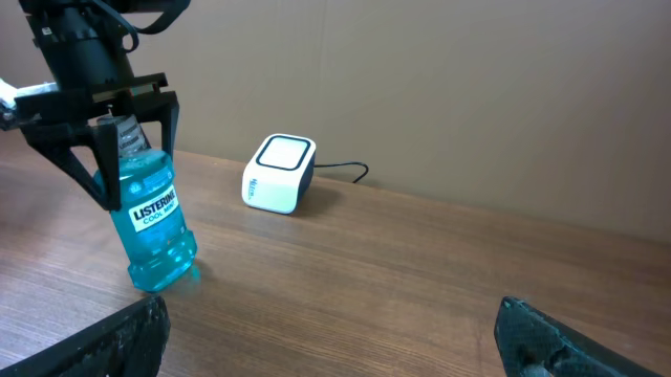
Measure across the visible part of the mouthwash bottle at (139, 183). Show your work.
Real size ≈ 17.0 cm
Opposite edges: (120, 117), (169, 283)
Size in pixels = sqrt((169 - 120)^2 + (283 - 117)^2) = 173 px
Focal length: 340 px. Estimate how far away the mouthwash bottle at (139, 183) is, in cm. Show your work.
Depth = focal length * real size / size in pixels = 340 * 17.0 / 173 = 33.4 cm
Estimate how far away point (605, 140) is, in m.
0.536
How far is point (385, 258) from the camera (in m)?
0.442
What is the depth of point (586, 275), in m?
0.449
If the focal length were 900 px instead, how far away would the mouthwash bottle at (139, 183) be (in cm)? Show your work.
Depth = focal length * real size / size in pixels = 900 * 17.0 / 173 = 88.4 cm
